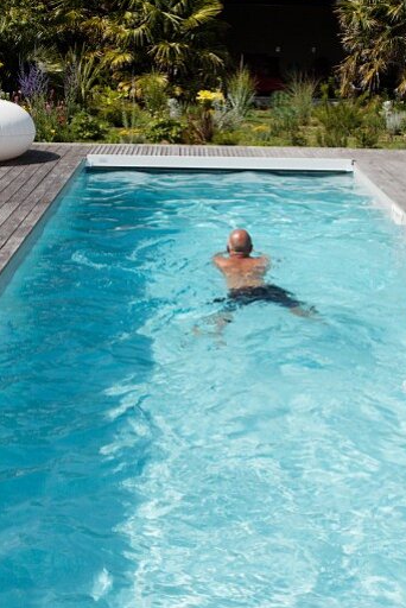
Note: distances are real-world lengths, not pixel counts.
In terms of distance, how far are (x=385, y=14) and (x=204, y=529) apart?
14507 millimetres

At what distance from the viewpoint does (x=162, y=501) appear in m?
5.07

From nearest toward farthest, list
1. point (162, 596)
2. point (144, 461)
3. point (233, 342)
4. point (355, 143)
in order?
point (162, 596)
point (144, 461)
point (233, 342)
point (355, 143)

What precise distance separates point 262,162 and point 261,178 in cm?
36

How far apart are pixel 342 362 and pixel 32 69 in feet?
31.2

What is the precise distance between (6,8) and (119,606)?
12354 millimetres

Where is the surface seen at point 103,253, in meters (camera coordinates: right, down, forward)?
(-0.90, -0.46, 9.23)

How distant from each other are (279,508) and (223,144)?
9.96m

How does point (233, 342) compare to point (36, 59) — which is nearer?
point (233, 342)

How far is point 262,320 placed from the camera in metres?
7.48

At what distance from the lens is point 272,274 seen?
873cm

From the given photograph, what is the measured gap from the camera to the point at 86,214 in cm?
1046

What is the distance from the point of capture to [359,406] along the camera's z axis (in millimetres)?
6195

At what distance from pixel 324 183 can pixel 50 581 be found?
8.59 m

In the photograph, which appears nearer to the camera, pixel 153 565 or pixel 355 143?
pixel 153 565

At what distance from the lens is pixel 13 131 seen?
1162 cm

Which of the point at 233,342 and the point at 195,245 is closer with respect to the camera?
the point at 233,342

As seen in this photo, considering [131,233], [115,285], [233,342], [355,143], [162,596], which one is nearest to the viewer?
[162,596]

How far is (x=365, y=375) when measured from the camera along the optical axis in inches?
261

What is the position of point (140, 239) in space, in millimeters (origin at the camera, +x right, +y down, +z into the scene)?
(-603, -624, 9815)

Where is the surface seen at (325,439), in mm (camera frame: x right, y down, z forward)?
(713, 789, 5783)

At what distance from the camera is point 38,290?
7.92m

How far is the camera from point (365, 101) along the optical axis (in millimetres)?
17659
